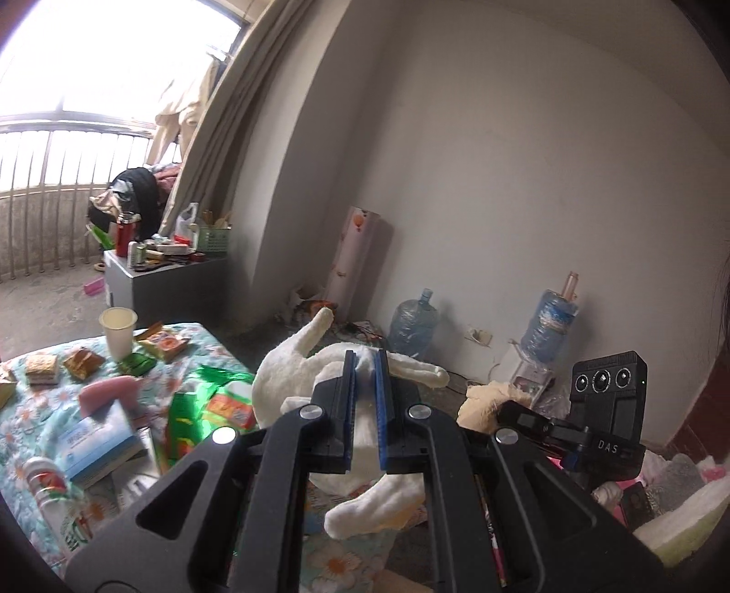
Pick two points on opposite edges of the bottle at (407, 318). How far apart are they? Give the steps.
Physical size ~ 25.2 cm
Edge pixels: (393, 314), (434, 328)
Apparent size = sqrt((434 - 393)**2 + (328 - 314)**2) = 43 px
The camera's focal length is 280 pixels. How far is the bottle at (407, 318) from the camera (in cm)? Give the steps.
Depth = focal length * physical size / apparent size = 280 * 25.2 / 43 = 164.1 cm
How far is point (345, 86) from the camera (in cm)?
133.9
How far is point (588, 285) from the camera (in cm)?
136.7
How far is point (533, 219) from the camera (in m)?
1.426
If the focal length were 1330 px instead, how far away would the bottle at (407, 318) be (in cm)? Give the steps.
Depth = focal length * physical size / apparent size = 1330 * 25.2 / 43 = 779.4 cm
